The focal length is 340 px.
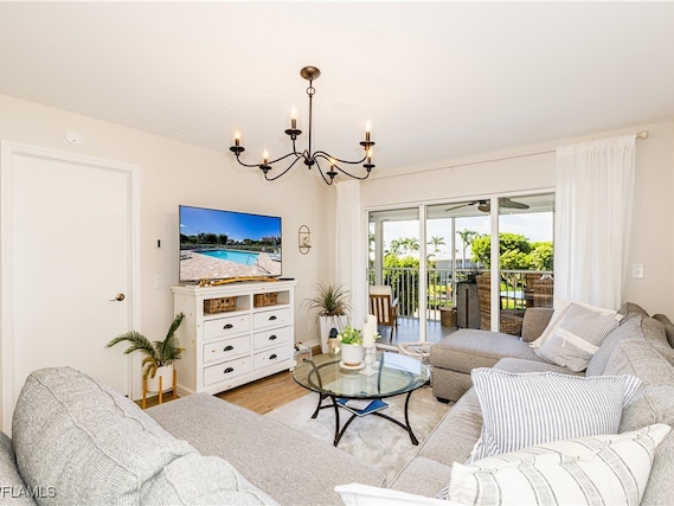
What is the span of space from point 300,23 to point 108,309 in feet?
9.11

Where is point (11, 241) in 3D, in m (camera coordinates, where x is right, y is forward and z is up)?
(-2.32, 2.57, 0.08)

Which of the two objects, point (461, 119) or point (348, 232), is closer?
point (461, 119)

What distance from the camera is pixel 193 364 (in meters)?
3.12

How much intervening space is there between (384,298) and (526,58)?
128 inches

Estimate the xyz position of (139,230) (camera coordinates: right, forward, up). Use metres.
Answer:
(-1.77, 3.18, 0.20)

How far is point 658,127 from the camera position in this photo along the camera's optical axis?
278cm

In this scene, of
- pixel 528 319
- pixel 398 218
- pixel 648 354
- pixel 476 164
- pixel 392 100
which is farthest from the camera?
pixel 398 218

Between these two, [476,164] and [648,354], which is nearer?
[648,354]

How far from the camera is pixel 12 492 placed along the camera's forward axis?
2.36 ft

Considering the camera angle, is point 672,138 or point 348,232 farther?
point 348,232

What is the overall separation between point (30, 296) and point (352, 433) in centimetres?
259

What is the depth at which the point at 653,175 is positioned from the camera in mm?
2813

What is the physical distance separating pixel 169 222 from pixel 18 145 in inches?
45.7

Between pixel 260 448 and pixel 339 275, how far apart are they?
11.1ft

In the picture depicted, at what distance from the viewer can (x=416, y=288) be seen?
456 centimetres

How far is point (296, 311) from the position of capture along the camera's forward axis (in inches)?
182

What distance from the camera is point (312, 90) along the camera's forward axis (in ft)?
7.51

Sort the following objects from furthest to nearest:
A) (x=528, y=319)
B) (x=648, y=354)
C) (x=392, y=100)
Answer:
(x=528, y=319) > (x=392, y=100) > (x=648, y=354)

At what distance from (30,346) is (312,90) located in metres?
2.80

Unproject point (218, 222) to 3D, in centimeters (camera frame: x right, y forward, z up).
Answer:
(-118, 350, 31)

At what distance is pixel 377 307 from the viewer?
4670mm

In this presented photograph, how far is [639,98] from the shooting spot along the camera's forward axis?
92.8 inches
